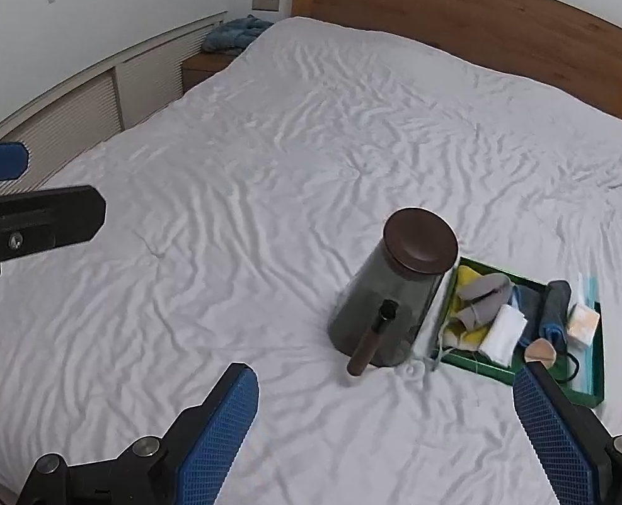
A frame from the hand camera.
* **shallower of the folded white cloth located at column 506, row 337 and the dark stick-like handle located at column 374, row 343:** the dark stick-like handle
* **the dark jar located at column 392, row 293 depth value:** 0.422 meters
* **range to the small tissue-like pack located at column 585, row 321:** 0.514 meters
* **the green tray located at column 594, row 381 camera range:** 0.474 meters
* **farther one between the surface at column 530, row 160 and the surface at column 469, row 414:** the surface at column 530, row 160
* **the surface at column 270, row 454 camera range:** 0.419 meters
